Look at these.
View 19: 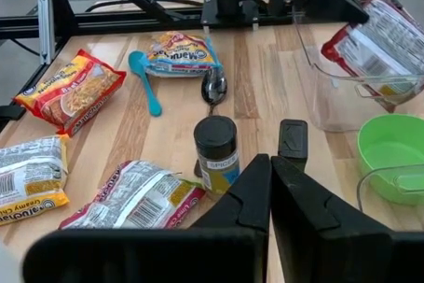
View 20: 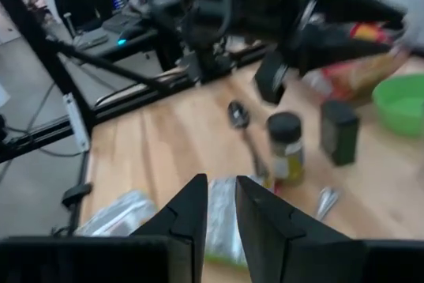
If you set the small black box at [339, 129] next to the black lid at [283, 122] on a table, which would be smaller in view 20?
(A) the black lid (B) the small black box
A
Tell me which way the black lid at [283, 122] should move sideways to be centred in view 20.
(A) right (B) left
B
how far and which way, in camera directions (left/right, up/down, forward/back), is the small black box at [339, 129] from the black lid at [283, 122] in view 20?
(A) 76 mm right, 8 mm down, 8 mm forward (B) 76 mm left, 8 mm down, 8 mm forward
A
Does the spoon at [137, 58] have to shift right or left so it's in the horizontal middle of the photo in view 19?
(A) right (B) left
A
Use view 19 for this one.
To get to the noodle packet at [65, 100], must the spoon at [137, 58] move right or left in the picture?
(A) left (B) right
A
